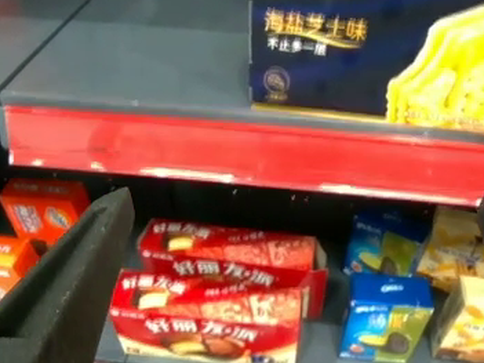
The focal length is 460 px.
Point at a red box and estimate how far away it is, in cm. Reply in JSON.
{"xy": [188, 250], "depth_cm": 57.8}
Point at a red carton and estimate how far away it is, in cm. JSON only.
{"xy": [197, 319], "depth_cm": 51.4}
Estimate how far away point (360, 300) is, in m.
0.501
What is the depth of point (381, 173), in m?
0.275
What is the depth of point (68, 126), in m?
0.285
